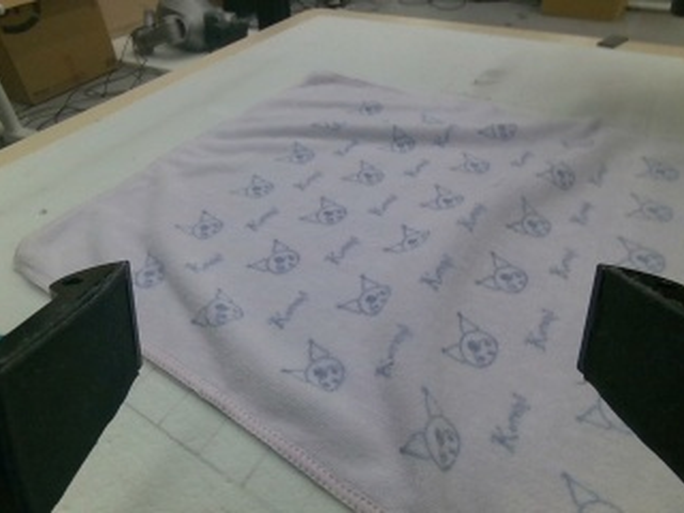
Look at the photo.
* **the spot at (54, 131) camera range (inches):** 17
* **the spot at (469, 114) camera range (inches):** 16
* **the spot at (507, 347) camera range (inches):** 9
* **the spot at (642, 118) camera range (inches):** 16
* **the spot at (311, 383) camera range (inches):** 8
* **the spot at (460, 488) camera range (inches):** 7
